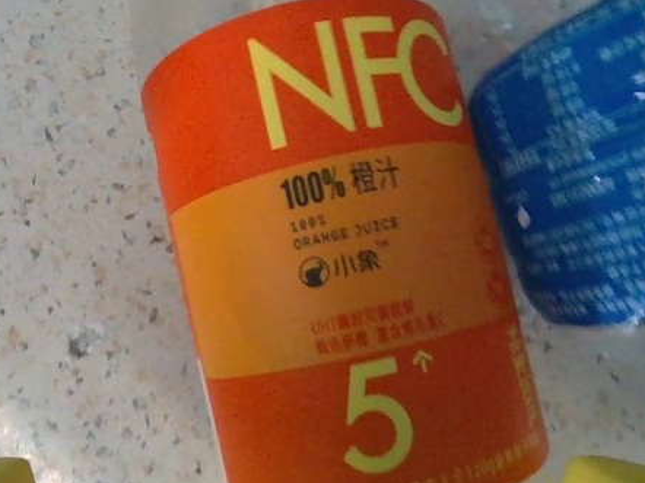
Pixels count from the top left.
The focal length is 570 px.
Quick one: depth of the blue-labelled bottle seen at (619,180) in metres? A rough figure will do. Digits only. Answer: 0.08
Can you tell me whether the spot at (136,321) or the spot at (305,240) is closer to the camera? Answer: spot at (305,240)
I want to know how far the spot at (98,24) is from the orange-labelled juice bottle seen at (343,269). Give it in metres. A rough figure will do. Digits only. Answer: 0.10
Estimate the distance from the camera to the orange-labelled juice bottle seen at (343,269). Give it in metres. A rough figure will do. Digits only. Answer: 0.08
Guess how far the spot at (603,174) is from the lens. Give it in metres. A rough figure will do. Digits only. Answer: 0.09
Which one is closer to the lens, the spot at (98,24) or the spot at (330,428), in this image? Answer: spot at (330,428)
